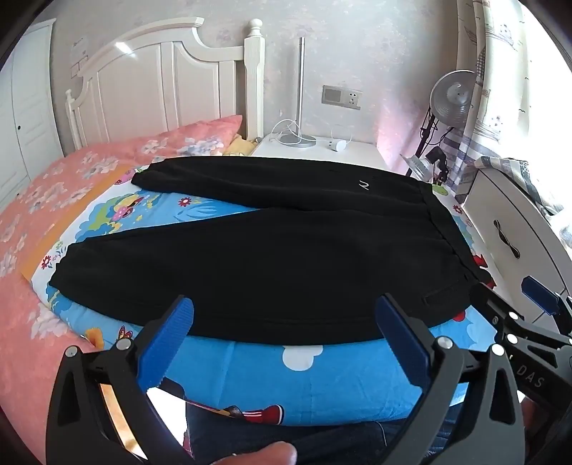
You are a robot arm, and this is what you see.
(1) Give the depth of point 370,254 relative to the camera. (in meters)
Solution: 0.336 meters.
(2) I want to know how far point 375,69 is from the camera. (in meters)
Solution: 0.687 meters.
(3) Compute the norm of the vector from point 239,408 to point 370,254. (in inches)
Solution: 11.4 inches.
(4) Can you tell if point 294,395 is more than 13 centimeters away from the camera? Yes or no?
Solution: Yes.
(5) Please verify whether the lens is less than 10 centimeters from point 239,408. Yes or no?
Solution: No.
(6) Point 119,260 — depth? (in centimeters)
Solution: 31.9 centimeters.
